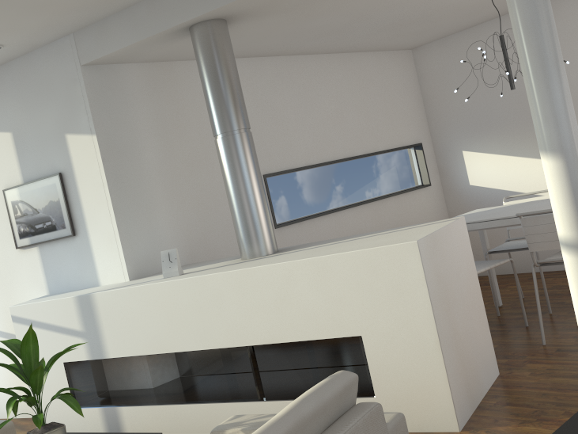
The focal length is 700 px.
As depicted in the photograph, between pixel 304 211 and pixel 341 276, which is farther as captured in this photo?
pixel 304 211

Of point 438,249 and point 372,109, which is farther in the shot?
point 372,109

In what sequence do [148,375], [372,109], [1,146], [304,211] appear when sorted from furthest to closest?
[372,109] > [304,211] > [1,146] > [148,375]

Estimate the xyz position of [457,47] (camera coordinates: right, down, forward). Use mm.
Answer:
(1500, -1507, 6299)

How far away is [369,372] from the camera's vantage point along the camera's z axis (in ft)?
10.6

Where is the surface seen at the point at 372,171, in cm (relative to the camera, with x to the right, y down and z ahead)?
(72, -40, 615)

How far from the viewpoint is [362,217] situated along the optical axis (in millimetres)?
5851

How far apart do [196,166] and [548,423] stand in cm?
274

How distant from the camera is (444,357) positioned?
10.0ft

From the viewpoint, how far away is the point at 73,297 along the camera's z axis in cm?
411

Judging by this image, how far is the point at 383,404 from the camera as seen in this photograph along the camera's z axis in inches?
127

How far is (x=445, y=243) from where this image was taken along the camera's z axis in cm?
334

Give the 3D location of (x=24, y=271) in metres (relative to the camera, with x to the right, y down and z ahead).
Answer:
(-1.81, 0.37, 4.75)

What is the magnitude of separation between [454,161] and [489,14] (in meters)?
1.38

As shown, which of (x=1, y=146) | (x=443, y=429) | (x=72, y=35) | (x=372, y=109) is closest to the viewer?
(x=443, y=429)

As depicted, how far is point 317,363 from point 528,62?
1650 mm

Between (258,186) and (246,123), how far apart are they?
14.4 inches

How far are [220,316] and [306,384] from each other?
56 cm

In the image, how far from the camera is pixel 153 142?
14.9 ft

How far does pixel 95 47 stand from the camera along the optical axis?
4.16 metres

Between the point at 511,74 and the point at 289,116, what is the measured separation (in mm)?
1690

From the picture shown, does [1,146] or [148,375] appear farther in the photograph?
[1,146]

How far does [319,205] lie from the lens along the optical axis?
5646 mm
